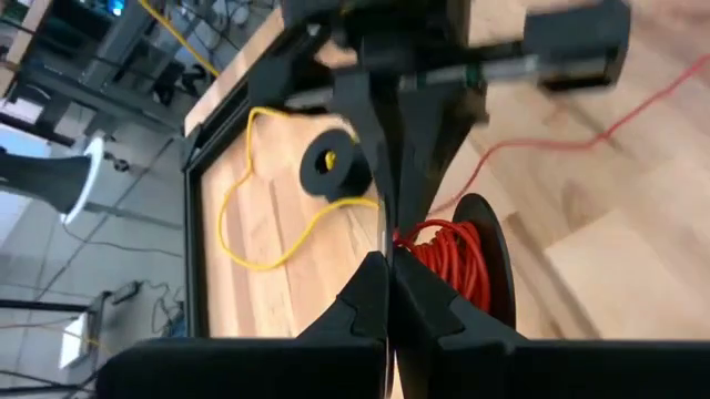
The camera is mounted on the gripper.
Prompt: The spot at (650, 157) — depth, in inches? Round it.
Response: The z-distance from the camera to the spot at (650, 157) is 8 inches.

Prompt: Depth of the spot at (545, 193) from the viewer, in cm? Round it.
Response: The estimated depth of the spot at (545, 193) from the camera is 23 centimetres.

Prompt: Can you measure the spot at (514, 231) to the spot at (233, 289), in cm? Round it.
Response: The spot at (233, 289) lies at a distance from the spot at (514, 231) of about 32 centimetres.

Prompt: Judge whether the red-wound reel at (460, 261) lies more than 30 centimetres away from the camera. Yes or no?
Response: No.

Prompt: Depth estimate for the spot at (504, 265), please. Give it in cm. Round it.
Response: The distance from the camera to the spot at (504, 265) is 11 centimetres.

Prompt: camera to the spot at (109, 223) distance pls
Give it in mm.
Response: The distance from the camera to the spot at (109, 223) is 3114 millimetres.

